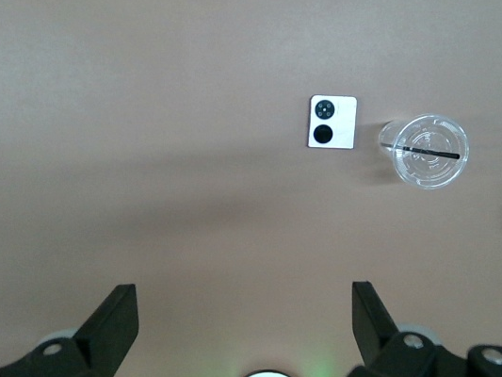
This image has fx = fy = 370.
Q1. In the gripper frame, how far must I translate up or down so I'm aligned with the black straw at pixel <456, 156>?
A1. 26 mm up

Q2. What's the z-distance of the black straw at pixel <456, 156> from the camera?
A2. approximately 442 mm

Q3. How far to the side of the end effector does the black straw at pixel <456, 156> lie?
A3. 242 mm right

